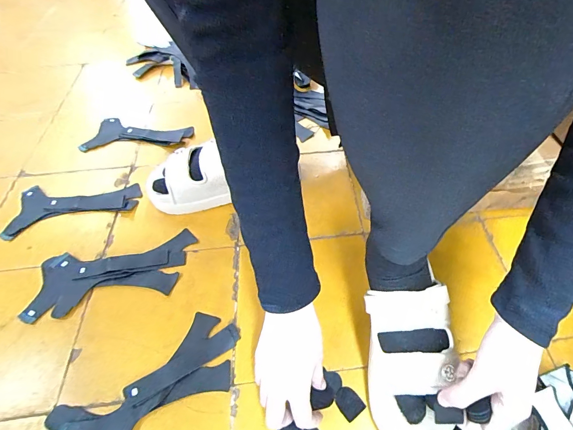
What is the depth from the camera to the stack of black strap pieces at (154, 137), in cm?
67.0
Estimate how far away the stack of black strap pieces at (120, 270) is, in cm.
48.4
